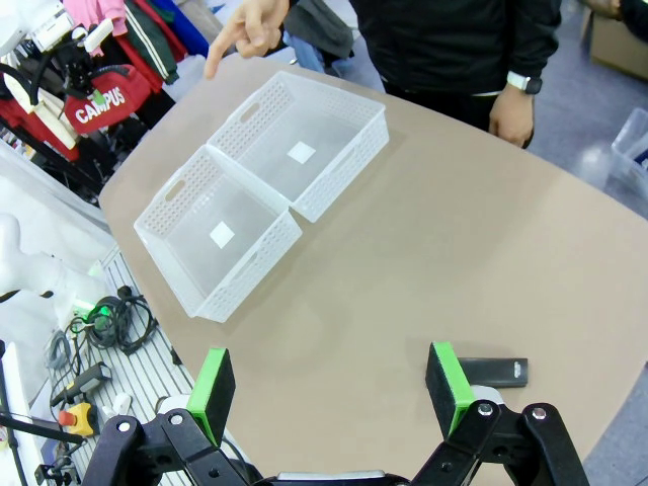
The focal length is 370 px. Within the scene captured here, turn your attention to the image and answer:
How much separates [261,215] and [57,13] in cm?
56.5

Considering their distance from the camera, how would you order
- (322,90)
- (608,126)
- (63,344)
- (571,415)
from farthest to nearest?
1. (608,126)
2. (63,344)
3. (322,90)
4. (571,415)

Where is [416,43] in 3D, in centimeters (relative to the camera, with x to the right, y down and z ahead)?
(16.5, -37.0, 57.6)

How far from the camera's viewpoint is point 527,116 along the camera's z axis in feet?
1.832

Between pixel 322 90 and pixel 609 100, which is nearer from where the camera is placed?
pixel 322 90

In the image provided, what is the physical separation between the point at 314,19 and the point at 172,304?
180.0 centimetres

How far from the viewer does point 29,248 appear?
1534 millimetres

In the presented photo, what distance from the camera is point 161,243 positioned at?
2.197ft

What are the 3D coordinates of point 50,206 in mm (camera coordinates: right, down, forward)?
(-1478, -231, 1583)

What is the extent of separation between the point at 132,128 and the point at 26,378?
2.384 m

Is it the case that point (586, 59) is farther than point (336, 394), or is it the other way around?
point (586, 59)

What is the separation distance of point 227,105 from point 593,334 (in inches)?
34.57

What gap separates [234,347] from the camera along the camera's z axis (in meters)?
0.534

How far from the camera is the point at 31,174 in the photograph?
1.641 metres

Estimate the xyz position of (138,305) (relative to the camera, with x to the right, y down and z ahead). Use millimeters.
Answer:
(-478, 144, 854)

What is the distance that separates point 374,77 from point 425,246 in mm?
1938

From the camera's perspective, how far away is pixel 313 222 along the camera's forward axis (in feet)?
1.884

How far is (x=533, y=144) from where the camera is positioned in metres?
1.468

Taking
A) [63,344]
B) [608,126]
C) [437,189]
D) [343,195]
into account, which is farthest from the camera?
[608,126]

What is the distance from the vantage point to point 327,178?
20.80 inches

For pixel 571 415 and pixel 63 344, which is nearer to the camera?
pixel 571 415

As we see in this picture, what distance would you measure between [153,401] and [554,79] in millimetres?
2231

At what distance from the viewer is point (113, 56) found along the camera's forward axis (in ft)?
4.830
